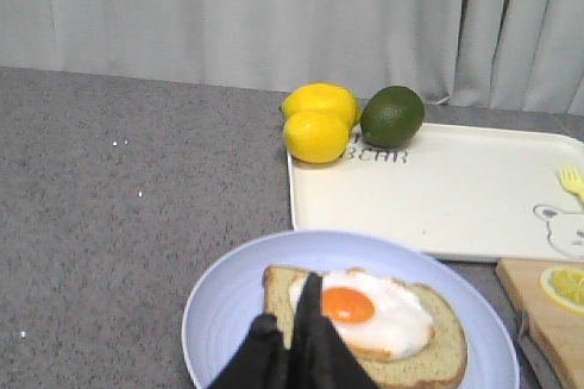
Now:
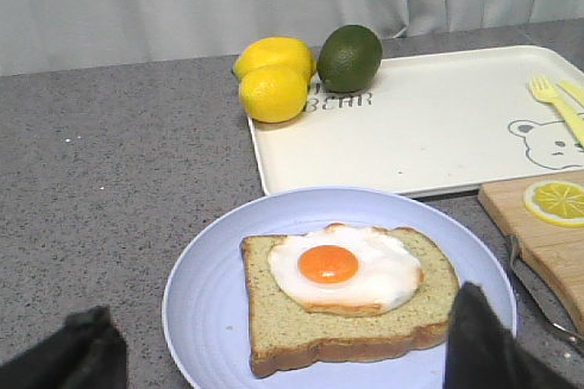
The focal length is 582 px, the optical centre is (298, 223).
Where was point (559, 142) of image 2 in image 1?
[580, 232]
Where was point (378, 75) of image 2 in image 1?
[417, 137]
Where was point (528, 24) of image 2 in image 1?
[566, 115]
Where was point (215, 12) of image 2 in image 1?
[273, 50]
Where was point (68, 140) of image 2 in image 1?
[115, 144]
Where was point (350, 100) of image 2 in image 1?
[386, 155]
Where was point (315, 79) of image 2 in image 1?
[356, 129]
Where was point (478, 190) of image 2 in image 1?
[497, 263]
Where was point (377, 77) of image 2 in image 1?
[415, 139]
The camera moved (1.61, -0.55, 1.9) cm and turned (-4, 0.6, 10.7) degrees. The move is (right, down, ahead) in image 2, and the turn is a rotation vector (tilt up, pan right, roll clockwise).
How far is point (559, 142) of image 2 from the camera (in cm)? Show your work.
Same point in image 1: (580, 232)
Lens distortion: small
Without the rotation = (580, 232) rotated by (4, -0.6, -10.7) degrees = (567, 140)
Disparity in x = 567 - 559 = 8 px, too small to triangulate
Estimated depth ~ 56.0 cm
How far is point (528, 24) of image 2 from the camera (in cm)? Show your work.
Same point in image 1: (566, 115)
Lens distortion: small
Without the rotation = (566, 115) rotated by (4, -0.6, -10.7) degrees = (535, 25)
Disparity in x = 535 - 528 = 7 px, too small to triangulate
Estimated depth ~ 81.5 cm
